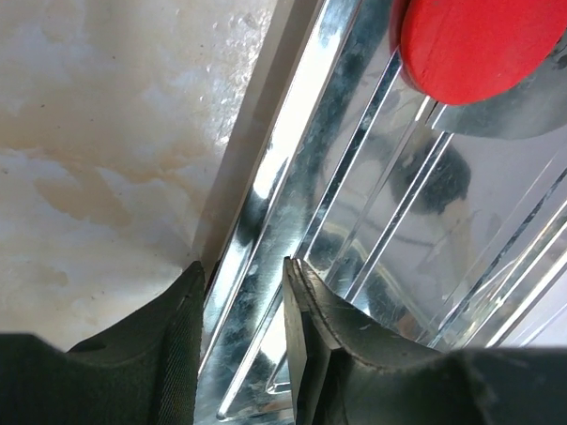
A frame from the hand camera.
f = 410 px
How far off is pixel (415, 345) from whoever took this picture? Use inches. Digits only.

3.4

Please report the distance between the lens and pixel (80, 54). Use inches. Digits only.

3.7

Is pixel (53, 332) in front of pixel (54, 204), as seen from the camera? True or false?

False.

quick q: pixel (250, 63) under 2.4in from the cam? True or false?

False.

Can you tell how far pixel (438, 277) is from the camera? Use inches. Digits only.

9.0

